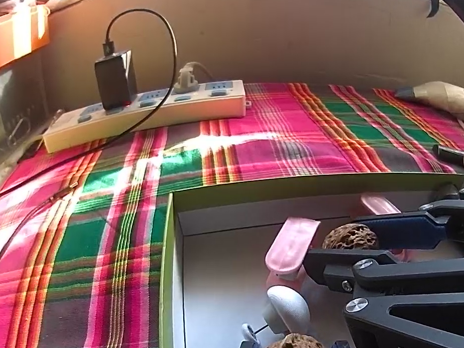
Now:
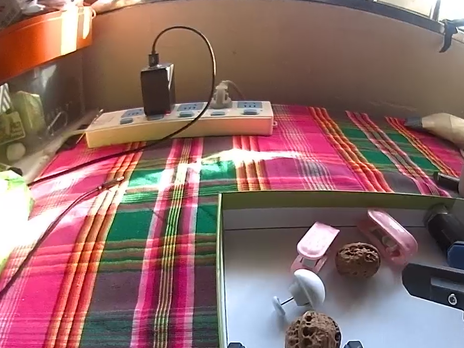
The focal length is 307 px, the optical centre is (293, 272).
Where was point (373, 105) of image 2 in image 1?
[359, 77]
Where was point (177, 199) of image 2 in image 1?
[133, 202]
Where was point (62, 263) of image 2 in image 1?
[12, 292]
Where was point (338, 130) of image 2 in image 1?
[321, 105]
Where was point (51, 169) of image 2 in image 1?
[9, 182]
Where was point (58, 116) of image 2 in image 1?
[20, 123]
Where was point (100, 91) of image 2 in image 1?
[63, 90]
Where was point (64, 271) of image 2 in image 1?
[13, 302]
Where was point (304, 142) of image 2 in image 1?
[282, 121]
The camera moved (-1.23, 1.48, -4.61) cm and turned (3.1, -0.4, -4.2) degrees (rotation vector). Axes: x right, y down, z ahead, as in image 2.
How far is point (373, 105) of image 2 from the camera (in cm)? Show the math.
In image 1: (359, 77)
Lens distortion: too large to triangulate
Depth by eye ~ 53.5 cm
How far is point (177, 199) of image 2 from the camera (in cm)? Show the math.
In image 1: (133, 202)
Lens distortion: too large to triangulate
Depth by eye ~ 25.4 cm
